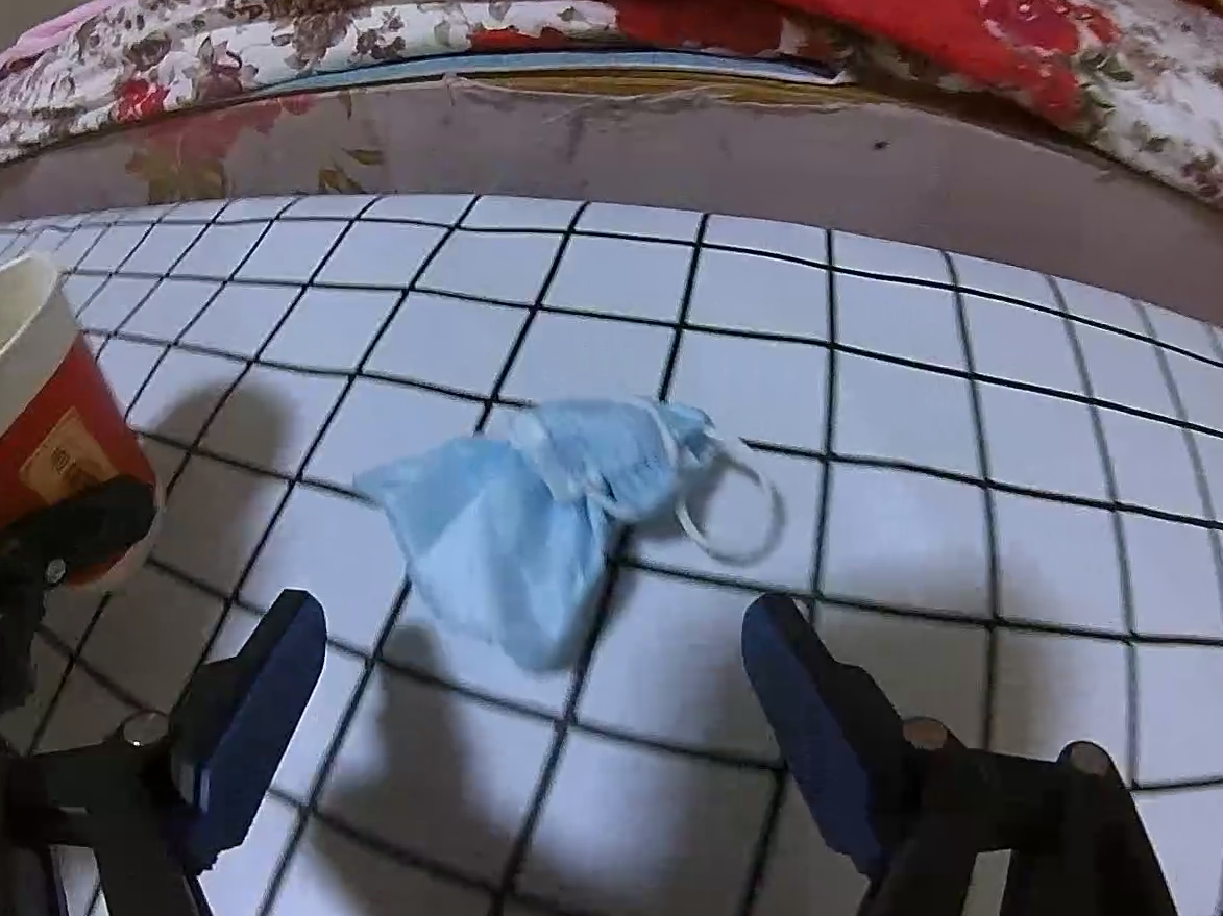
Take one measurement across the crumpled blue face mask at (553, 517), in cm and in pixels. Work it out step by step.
Physical size ~ 7.1 cm
Edges: (421, 593), (712, 428)
Size in the image = sqrt((712 - 421)**2 + (593 - 428)**2) = 335 px
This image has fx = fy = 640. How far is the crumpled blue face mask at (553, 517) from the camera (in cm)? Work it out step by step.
Distance = focal length * physical size / size in the image = 640 * 7.1 / 335 = 13.6 cm
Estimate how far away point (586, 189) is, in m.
0.28
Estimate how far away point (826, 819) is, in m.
0.07
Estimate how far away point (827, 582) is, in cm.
12.9
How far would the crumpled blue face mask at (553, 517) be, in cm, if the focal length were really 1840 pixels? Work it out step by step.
Distance = focal length * physical size / size in the image = 1840 * 7.1 / 335 = 39.0 cm
